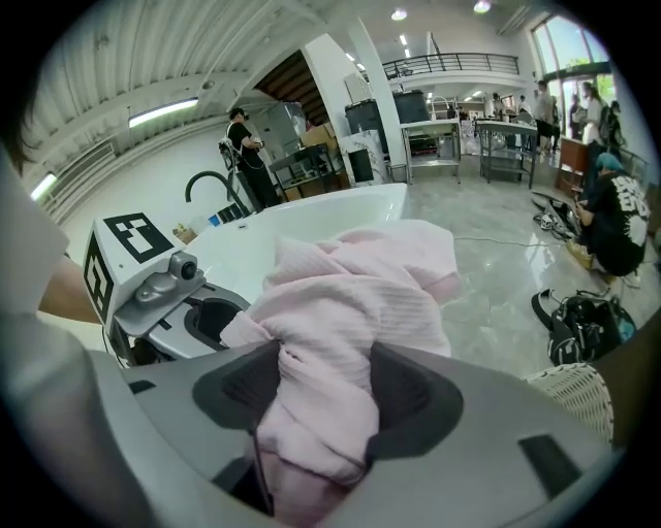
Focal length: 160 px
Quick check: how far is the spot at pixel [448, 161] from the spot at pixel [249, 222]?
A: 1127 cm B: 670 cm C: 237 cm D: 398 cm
C: 237 cm
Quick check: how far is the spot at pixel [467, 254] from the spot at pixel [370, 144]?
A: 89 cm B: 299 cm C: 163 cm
C: 163 cm
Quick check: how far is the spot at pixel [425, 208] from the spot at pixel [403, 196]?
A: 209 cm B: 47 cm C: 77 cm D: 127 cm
D: 127 cm
